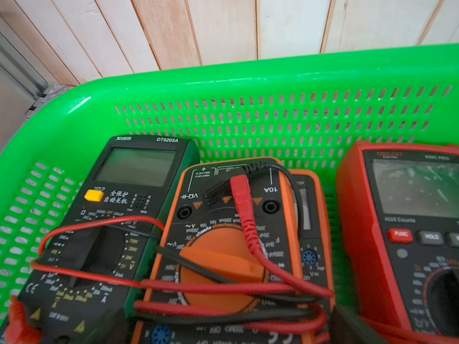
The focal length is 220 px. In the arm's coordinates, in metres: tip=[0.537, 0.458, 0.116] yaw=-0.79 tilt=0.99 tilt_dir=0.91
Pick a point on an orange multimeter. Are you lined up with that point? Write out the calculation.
Orange multimeter: pixel (227, 259)
Where the gripper would land, going straight down: (231, 321)
Offset right in the picture: about -0.001 m
Offset up in the picture: about 0.023 m
Picture right, in the arm's axes = (cos(yaw), sin(yaw)) = (cos(-0.79), sin(-0.79)) = (0.704, -0.710)
Picture up, in the arm's axes = (-sin(yaw), cos(yaw)) = (0.710, 0.704)
Move = offset right * picture right + offset up * picture up = -0.001 * (0.704, -0.710) + 0.023 * (0.710, 0.704) = (0.016, 0.017) m
New position = tip + move = (0.537, 0.458) + (0.016, 0.017) = (0.553, 0.475) m
Length of the move = sqrt(0.016^2 + 0.017^2) = 0.023 m
Lined up (within 0.02 m)? 0.023 >= 0.02, so no
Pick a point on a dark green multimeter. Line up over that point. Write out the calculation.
Dark green multimeter: pixel (105, 245)
Where the gripper would land, going straight down: (231, 321)
Offset right in the picture: about -0.084 m
Offset up in the picture: about 0.040 m
Picture right, in the arm's axes = (cos(yaw), sin(yaw)) = (cos(-0.79), sin(-0.79)) = (0.704, -0.710)
Picture up, in the arm's axes = (-sin(yaw), cos(yaw)) = (0.710, 0.704)
Move = offset right * picture right + offset up * picture up = -0.084 * (0.704, -0.710) + 0.040 * (0.710, 0.704) = (-0.031, 0.088) m
New position = tip + move = (0.537, 0.458) + (-0.031, 0.088) = (0.506, 0.546) m
Length of the move = sqrt((-0.031)^2 + 0.088^2) = 0.093 m
Already lined up (within 0.02 m)? 0.093 >= 0.02, so no
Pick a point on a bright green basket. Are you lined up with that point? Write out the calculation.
Bright green basket: pixel (268, 68)
Where the gripper would land, going straight down: (231, 321)
Offset right in the picture: about 0.027 m
Offset up in the picture: about 0.144 m
Picture right, in the arm's axes = (cos(yaw), sin(yaw)) = (cos(-0.79), sin(-0.79)) = (0.704, -0.710)
Picture up, in the arm's axes = (-sin(yaw), cos(yaw)) = (0.710, 0.704)
Move = offset right * picture right + offset up * picture up = 0.027 * (0.704, -0.710) + 0.144 * (0.710, 0.704) = (0.121, 0.082) m
New position = tip + move = (0.537, 0.458) + (0.121, 0.082) = (0.658, 0.540) m
Length of the move = sqrt(0.121^2 + 0.082^2) = 0.146 m
Lined up (within 0.02 m)? 0.146 >= 0.02, so no
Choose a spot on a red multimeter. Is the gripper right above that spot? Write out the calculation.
Red multimeter: pixel (432, 239)
Where the gripper would land, going straight down: (231, 321)
Offset right in the picture: about 0.107 m
Offset up in the picture: about 0.038 m
Picture right, in the arm's axes = (cos(yaw), sin(yaw)) = (cos(-0.79), sin(-0.79)) = (0.704, -0.710)
Picture up, in the arm's axes = (-sin(yaw), cos(yaw)) = (0.710, 0.704)
Move = offset right * picture right + offset up * picture up = 0.107 * (0.704, -0.710) + 0.038 * (0.710, 0.704) = (0.102, -0.049) m
New position = tip + move = (0.537, 0.458) + (0.102, -0.049) = (0.639, 0.409) m
Length of the move = sqrt(0.102^2 + (-0.049)^2) = 0.113 m
Lined up (within 0.02 m)? 0.113 >= 0.02, so no
